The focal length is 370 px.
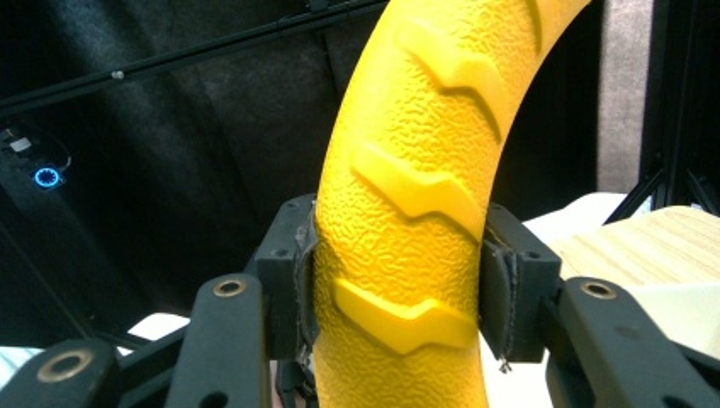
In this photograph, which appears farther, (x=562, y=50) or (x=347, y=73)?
(x=562, y=50)

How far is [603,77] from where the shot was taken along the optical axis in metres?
1.201

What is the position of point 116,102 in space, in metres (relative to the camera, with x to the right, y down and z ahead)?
(-0.673, -0.279, 1.015)

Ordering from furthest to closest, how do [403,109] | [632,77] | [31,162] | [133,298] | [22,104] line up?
[133,298]
[632,77]
[31,162]
[22,104]
[403,109]

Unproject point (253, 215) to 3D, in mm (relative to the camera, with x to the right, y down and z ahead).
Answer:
(-344, 37, 1205)

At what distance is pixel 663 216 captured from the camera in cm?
50.2

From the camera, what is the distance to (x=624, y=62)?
115.3cm

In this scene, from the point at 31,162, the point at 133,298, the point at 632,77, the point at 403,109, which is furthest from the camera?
the point at 133,298

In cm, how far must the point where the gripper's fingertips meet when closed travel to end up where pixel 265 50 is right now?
104.4

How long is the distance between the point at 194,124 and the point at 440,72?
3.691ft

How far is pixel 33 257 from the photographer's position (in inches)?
43.18

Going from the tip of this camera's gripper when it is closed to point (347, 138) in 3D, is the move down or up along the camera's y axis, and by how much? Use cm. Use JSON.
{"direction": "up", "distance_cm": 2.0}

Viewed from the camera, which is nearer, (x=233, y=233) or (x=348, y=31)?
(x=348, y=31)

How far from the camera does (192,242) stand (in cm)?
123.1

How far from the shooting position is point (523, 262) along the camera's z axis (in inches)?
2.82

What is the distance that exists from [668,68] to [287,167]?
1167 mm

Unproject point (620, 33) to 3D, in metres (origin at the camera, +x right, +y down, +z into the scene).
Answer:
(0.800, -0.522, 1.121)

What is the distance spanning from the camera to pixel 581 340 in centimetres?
6.0

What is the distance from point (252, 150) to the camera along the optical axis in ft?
3.674

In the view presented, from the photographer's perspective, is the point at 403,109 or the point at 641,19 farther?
the point at 641,19

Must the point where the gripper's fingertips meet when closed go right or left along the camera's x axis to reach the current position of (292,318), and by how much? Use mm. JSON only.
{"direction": "left", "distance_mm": 22}

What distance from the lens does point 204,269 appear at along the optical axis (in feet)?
4.203

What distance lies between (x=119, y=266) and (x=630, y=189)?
1824 millimetres

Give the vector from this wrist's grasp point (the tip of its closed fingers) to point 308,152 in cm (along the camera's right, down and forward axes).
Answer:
(-16.9, -16.8, 104.8)

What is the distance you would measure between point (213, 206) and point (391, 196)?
1.203 m

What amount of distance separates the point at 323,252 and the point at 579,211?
1.483 m

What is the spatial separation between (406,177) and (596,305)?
0.132ft
